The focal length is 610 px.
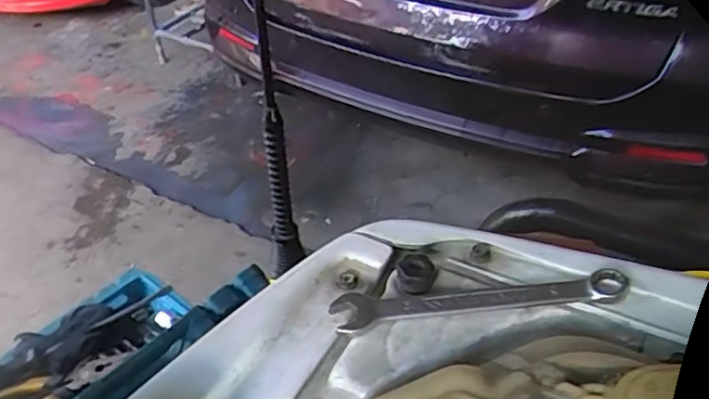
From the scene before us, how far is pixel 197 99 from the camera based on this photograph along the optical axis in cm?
255.7

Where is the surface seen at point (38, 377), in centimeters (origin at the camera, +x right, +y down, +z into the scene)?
(-31.9, 17.9, 62.0)

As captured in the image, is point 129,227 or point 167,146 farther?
point 167,146

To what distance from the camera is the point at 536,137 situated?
5.077 ft

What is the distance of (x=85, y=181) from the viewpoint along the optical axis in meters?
2.14

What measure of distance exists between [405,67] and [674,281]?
123.7cm

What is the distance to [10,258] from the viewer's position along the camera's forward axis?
74.07 inches

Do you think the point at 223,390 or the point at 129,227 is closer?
the point at 223,390

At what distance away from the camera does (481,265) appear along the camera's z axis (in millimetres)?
408

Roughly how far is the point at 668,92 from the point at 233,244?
4.281ft

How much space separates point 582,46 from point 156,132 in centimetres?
158.8

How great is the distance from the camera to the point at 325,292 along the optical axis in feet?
1.32

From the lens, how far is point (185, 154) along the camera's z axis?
7.578 feet

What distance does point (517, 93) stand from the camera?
1.49 metres

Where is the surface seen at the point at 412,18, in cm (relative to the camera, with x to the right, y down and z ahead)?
(14.6, -45.7, 154.8)

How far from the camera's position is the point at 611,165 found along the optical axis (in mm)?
1541

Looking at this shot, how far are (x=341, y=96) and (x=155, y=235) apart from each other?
2.581 feet

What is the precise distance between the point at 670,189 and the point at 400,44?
77.1 centimetres

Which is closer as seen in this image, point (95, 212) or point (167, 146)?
point (95, 212)

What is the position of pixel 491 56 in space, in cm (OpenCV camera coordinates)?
(32.9, -34.4, 147.5)

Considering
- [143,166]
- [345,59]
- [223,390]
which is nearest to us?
[223,390]

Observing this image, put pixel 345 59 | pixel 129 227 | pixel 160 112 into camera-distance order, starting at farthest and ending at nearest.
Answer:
pixel 160 112
pixel 129 227
pixel 345 59

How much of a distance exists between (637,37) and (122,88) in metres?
2.07
